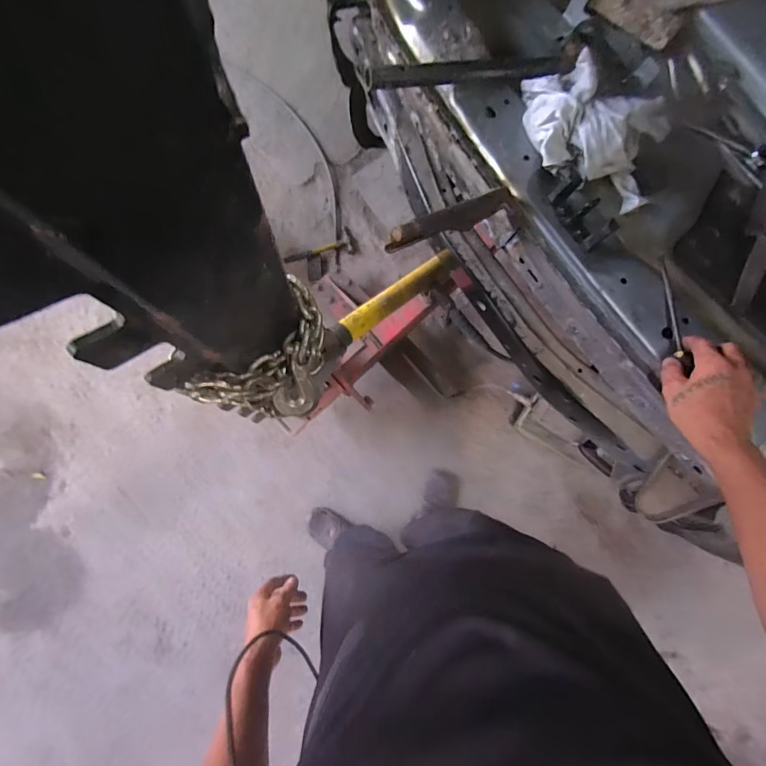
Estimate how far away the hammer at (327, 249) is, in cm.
140.8
